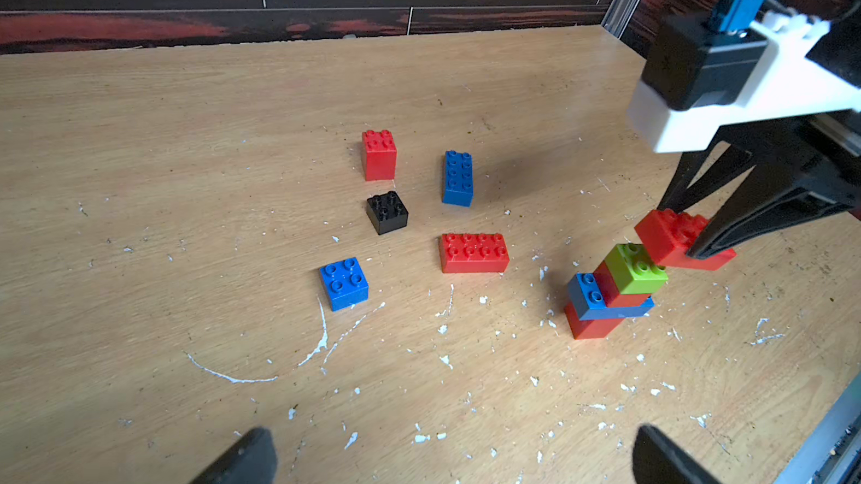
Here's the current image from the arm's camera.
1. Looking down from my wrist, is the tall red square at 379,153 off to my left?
yes
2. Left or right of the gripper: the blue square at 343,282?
I'd say left.
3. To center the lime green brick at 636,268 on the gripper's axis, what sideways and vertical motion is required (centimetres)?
In the gripper's own frame, pointing the fingers straight at the lime green brick at 636,268 calls for a shift of 14.2 centimetres to the right and 5.6 centimetres down.
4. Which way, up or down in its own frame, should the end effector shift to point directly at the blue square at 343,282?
To aim directly at the blue square at 343,282, the end effector must shift, in its own frame, down.
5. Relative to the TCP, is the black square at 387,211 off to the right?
no
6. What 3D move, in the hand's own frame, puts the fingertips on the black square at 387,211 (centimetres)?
Using the gripper's own axes, the move from the fingertips to the black square at 387,211 is 5.4 centimetres to the left, 5.5 centimetres down and 26.5 centimetres forward.
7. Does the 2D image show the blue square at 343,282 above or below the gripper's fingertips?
The blue square at 343,282 appears above the gripper's fingertips in the 2D image.
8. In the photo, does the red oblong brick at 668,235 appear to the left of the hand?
no
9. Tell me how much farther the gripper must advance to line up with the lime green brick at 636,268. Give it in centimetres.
16.9 centimetres.
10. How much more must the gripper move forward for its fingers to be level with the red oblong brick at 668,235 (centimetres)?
About 14.9 centimetres, forward only.
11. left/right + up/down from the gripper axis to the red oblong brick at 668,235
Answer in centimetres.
It's 14.6 centimetres to the right and 2.0 centimetres down.
